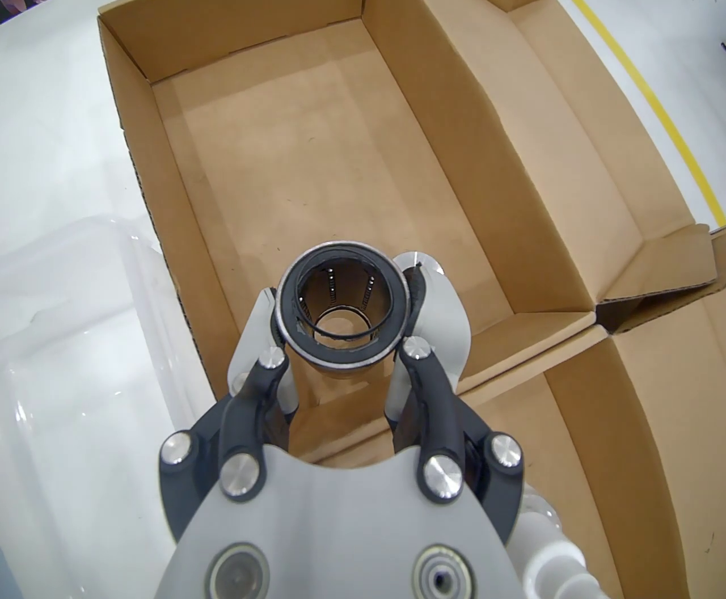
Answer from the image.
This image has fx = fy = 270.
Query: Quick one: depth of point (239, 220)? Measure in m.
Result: I'd say 0.212 metres.
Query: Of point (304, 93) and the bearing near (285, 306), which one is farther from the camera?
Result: My answer is point (304, 93).
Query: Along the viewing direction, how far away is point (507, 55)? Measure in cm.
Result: It's 21.3 centimetres away.
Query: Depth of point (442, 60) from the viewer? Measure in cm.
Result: Somewhere near 18.0 centimetres.
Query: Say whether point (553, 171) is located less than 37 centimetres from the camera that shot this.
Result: yes
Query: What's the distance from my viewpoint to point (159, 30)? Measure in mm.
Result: I'd say 190 millimetres.
